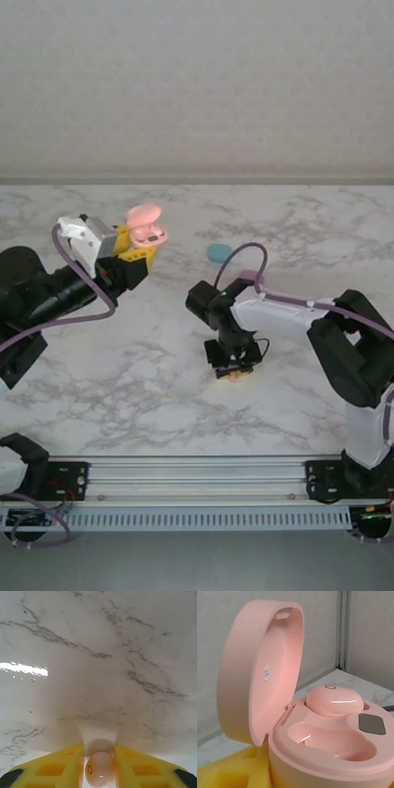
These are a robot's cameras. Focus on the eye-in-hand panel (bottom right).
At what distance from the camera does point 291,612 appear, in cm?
Approx. 9cm
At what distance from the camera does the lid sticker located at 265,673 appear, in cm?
Approx. 9cm
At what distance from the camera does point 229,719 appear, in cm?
Approx. 7cm
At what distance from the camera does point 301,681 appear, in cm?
Approx. 87cm
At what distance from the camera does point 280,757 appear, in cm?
Approx. 7cm
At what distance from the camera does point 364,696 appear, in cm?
Approx. 78cm
